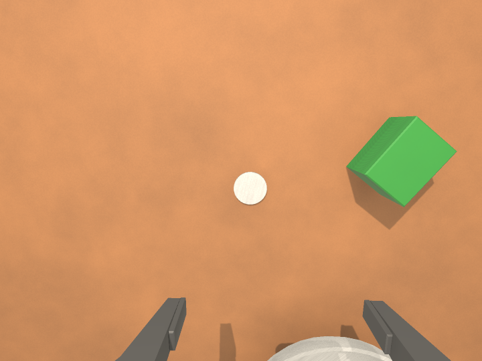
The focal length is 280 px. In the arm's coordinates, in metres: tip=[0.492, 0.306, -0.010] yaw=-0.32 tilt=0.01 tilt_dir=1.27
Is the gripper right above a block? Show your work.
Block: pixel (401, 158)
Where the gripper would land: (263, 233)
Error right in the picture ≈ 0.079 m
Error up in the picture ≈ 0.062 m
Picture right, in the arm's axes = (cos(yaw), sin(yaw)) = (cos(-0.32), sin(-0.32)) = (0.949, -0.315)
Picture up, in the arm's axes = (-sin(yaw), cos(yaw)) = (0.315, 0.949)
Move = error right × picture right + error up × picture up = 0.079 × (0.949, -0.315) + 0.062 × (0.315, 0.949) = (0.095, 0.034) m
New position = tip + move = (0.492, 0.306) + (0.095, 0.034) = (0.587, 0.340) m
Distance to move = √(0.095² + 0.034²) = 0.101 m
Lined up (within 0.02 m)? 0.101 ≥ 0.02, so no
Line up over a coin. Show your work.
Coin: pixel (250, 188)
Where the gripper would land: (263, 233)
Error right in the picture ≈ -0.011 m
Error up in the picture ≈ 0.035 m
Picture right, in the arm's axes = (cos(yaw), sin(yaw)) = (cos(-0.32), sin(-0.32)) = (0.949, -0.315)
Picture up, in the arm's axes = (-sin(yaw), cos(yaw)) = (0.315, 0.949)
Move = error right × picture right + error up × picture up = -0.011 × (0.949, -0.315) + 0.035 × (0.315, 0.949) = (0.001, 0.037) m
New position = tip + move = (0.492, 0.306) + (0.001, 0.037) = (0.493, 0.343) m
Distance to move = √(0.001² + 0.037²) = 0.037 m
Already lined up (within 0.02 m)? 0.037 ≥ 0.02, so no
